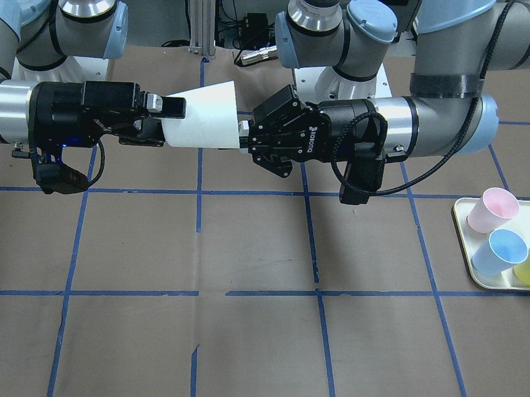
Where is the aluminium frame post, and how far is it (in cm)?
(201, 12), 109.2 cm
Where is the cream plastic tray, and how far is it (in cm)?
(469, 239), 93.6 cm
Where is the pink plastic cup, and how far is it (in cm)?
(496, 206), 93.4 cm
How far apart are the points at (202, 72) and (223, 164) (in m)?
0.310
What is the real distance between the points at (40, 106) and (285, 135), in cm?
28.6
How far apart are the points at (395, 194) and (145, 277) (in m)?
0.582
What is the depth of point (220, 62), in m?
1.172
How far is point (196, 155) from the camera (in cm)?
101.6
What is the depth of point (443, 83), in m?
0.497
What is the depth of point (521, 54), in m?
0.496
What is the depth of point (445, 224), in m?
0.953
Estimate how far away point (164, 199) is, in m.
0.953
